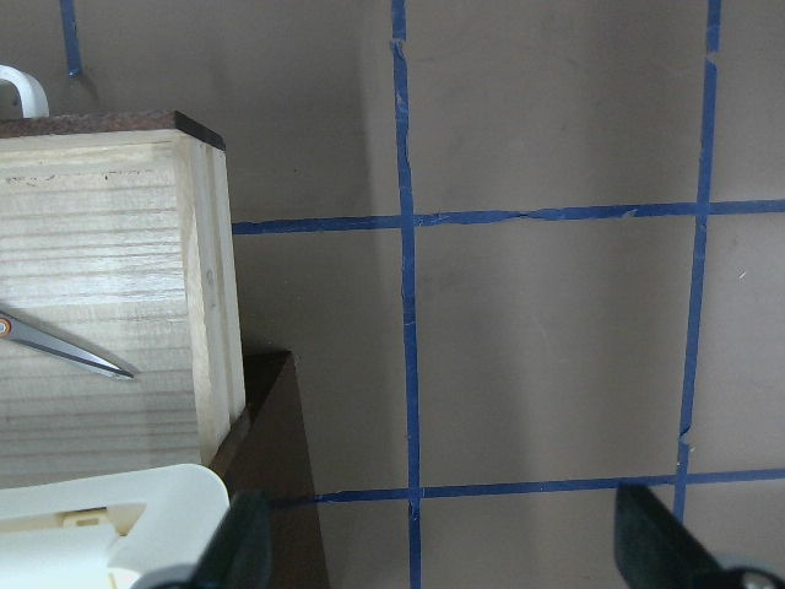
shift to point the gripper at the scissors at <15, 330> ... 9.4 inches left, then 0.6 inches up.
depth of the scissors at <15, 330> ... 13.4 inches.
